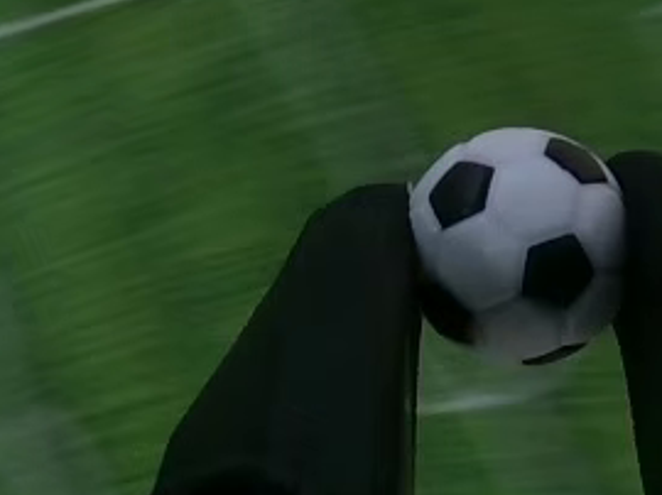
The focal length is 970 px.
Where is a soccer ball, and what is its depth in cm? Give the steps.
Pixel: (518, 243)
Endpoints: (517, 128), (517, 361)
Size in pixels = 361 - 128 = 233 px
Physical size ≈ 2.2 cm
Distance = focal length · physical size / size in pixels = 970 · 2.2 / 233 = 9.2 cm
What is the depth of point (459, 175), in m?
0.09
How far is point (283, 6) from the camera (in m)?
0.21
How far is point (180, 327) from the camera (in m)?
0.17
